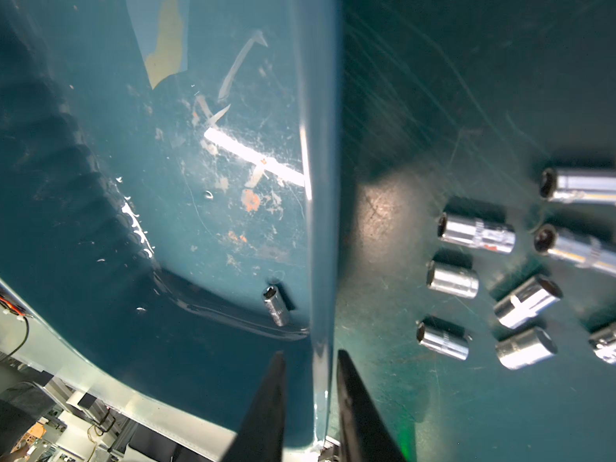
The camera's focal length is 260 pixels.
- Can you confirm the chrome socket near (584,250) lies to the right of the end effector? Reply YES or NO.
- YES
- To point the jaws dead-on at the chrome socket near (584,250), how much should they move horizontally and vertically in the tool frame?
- right 102 millimetres; up 38 millimetres
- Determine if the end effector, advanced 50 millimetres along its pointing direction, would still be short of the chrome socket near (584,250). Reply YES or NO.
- NO
